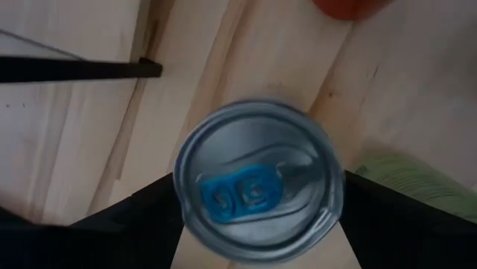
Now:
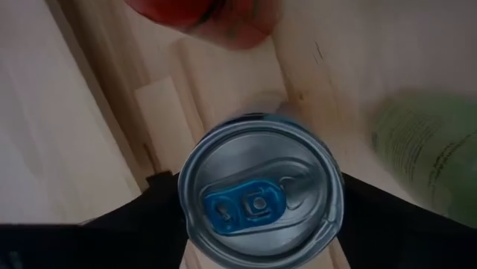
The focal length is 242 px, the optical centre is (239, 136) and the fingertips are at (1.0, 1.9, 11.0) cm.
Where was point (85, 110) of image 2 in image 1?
out of view
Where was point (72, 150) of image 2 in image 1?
out of view
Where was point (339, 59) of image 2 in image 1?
[384, 89]
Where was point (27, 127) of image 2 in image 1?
out of view
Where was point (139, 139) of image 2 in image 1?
[155, 12]
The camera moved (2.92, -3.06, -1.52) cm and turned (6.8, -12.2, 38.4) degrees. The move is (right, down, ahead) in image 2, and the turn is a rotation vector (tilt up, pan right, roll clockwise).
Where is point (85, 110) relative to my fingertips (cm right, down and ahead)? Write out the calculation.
Match in image 1: out of view, so can't triangulate
Estimated depth ≈ 18.6 cm
Right of the camera ≈ -12.0 cm
Down from the camera ≈ -2.0 cm
Offset = (right, down, depth) − fingertips = (-12.0, -2.0, 18.6) − (1.0, 1.9, 11.0) = (-13.0, -3.9, 7.6) cm
Between the fingers? no
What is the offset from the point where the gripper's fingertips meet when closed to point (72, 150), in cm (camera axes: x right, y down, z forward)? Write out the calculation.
Match in image 1: out of view, so can't triangulate
Estimated depth ≈ 19.8 cm
Right of the camera = (x − centre x) × depth / focal length = (72 − 239) × 19.8 / 242 = -13.7 cm
Down from the camera = (y − centre y) × depth / focal length = (150 − 136) × 19.8 / 242 = 1.1 cm
Offset = (right, down, depth) − fingertips = (-13.7, 1.1, 19.8) − (1.0, 1.9, 11.0) = (-14.7, -0.8, 8.8) cm
Between the fingers? no
